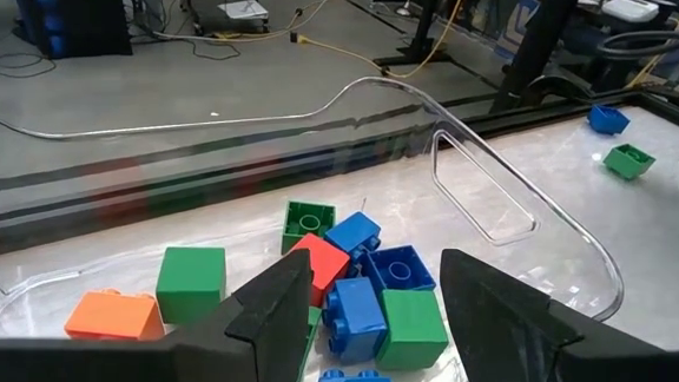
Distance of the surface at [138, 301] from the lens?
6.9 inches
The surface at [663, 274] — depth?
12.0 inches
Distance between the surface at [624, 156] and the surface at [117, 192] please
18.7 inches
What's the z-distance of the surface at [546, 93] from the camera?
20.6 inches
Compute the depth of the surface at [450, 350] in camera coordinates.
8.8 inches
